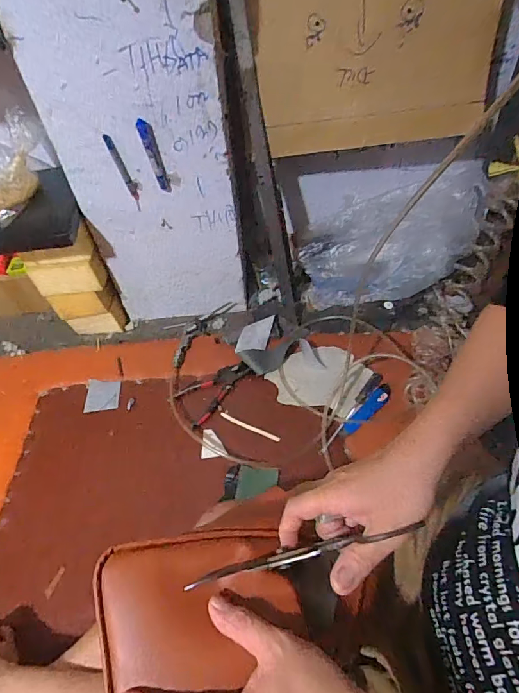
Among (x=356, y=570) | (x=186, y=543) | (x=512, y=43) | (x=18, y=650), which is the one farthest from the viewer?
(x=512, y=43)

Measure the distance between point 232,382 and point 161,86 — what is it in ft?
1.924

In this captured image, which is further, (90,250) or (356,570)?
(90,250)

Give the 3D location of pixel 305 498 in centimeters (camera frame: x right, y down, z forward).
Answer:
(4.2, 13.6, 37.7)

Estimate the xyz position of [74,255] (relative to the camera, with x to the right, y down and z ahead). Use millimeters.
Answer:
(-398, -196, 905)

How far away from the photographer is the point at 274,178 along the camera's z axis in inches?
40.72

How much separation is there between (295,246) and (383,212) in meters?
0.252

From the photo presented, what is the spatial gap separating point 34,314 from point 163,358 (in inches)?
15.72

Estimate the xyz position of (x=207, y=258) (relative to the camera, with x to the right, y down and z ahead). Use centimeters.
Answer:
(-12.0, -20.4, 98.1)

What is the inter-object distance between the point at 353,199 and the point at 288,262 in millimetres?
233

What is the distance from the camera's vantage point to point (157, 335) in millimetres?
1080

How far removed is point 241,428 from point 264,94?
665 millimetres

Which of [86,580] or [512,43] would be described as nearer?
[86,580]

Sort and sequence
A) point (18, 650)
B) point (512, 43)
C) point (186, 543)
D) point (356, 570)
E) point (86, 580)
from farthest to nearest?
1. point (512, 43)
2. point (86, 580)
3. point (18, 650)
4. point (186, 543)
5. point (356, 570)

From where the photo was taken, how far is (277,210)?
1095mm

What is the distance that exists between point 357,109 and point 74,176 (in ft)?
1.909

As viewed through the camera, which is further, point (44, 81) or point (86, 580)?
point (86, 580)

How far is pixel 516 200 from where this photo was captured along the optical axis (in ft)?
2.492

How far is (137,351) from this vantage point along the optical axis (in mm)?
1043

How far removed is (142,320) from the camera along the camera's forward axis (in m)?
1.109

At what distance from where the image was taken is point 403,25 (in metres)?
0.769

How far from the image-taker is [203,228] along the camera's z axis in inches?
36.21

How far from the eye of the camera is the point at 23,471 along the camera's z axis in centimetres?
87.9
